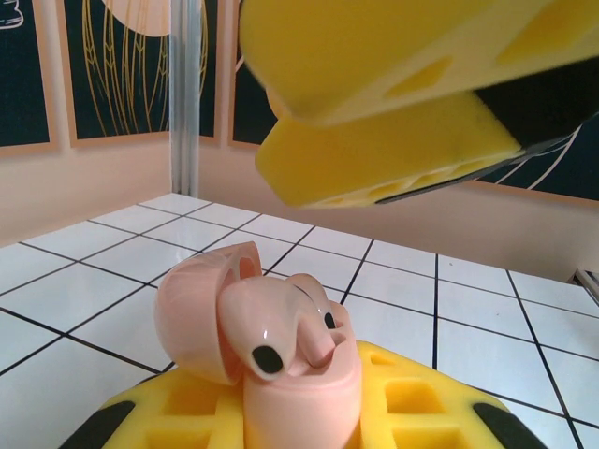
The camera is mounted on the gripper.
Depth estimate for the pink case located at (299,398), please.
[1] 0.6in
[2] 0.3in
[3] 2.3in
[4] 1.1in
3

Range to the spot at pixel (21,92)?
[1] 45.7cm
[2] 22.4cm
1

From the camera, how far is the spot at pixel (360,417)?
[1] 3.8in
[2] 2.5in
2

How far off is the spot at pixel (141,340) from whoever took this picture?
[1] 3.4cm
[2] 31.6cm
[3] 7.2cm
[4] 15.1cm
2

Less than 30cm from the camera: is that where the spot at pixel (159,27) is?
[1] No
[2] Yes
1

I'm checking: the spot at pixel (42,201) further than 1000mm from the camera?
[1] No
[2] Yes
1

